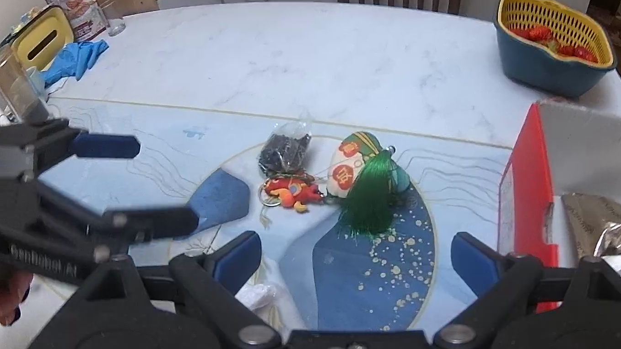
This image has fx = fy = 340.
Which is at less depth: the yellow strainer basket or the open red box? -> open red box
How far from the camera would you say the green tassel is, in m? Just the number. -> 0.285
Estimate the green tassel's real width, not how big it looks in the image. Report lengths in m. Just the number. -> 0.036
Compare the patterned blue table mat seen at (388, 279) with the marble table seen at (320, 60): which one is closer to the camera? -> patterned blue table mat
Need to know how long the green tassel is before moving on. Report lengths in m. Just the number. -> 0.064
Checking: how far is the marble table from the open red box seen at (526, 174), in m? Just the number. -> 0.332
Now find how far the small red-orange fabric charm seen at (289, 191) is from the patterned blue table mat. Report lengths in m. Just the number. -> 0.121
